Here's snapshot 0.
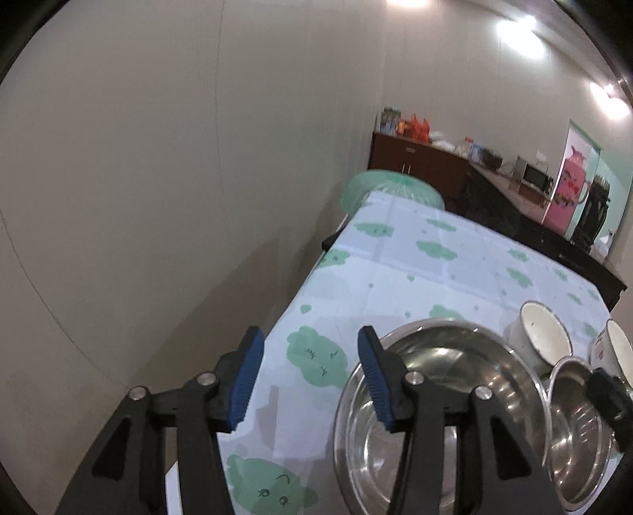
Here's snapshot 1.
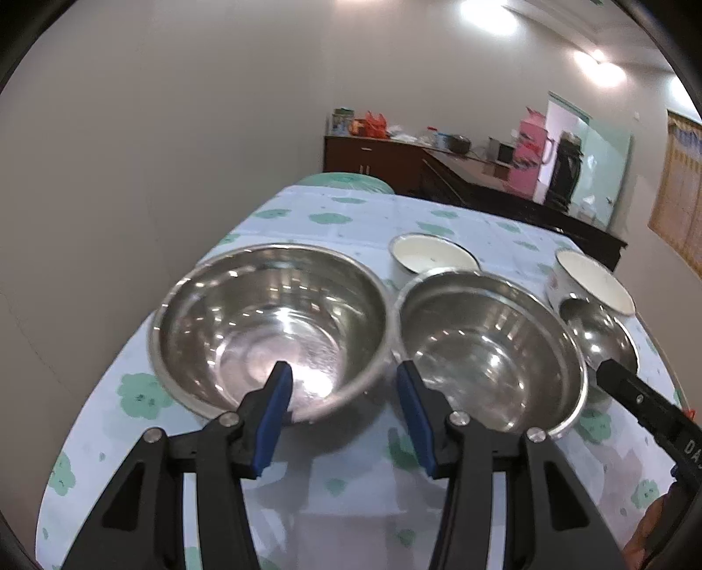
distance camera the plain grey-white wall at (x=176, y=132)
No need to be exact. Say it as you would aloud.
Forty-seven centimetres.

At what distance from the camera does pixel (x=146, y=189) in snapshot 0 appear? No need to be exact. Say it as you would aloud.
Twenty-nine centimetres.

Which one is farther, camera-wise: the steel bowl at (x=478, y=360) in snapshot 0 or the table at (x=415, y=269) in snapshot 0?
The table.

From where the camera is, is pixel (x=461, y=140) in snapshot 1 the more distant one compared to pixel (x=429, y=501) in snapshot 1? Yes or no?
Yes.

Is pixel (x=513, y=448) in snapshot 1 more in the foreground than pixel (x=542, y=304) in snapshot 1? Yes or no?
Yes.

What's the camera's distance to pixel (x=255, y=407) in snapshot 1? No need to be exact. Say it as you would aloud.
Nine centimetres.

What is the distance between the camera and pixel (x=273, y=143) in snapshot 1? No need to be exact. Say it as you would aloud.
One hundred eleven centimetres.

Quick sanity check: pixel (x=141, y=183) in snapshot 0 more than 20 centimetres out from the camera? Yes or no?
Yes.

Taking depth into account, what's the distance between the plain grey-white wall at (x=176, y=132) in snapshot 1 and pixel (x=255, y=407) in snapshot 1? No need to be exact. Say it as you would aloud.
Seventy centimetres.

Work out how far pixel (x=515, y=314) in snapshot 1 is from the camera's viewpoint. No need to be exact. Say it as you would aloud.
Twenty-two centimetres.

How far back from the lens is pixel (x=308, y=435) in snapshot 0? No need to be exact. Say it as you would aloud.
Fifteen centimetres.

